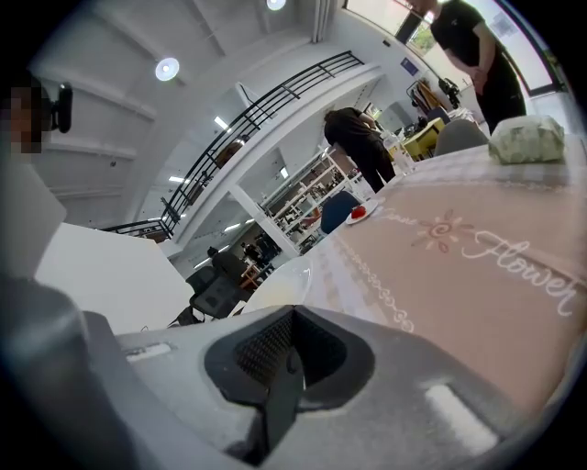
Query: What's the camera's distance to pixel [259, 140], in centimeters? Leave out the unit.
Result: 257
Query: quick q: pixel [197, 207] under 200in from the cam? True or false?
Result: True.
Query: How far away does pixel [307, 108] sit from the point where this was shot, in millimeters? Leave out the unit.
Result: 2434
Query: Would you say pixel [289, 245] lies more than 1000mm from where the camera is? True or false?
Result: True.
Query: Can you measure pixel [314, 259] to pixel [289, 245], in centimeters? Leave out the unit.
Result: 252
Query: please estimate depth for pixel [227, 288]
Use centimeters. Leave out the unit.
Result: 113
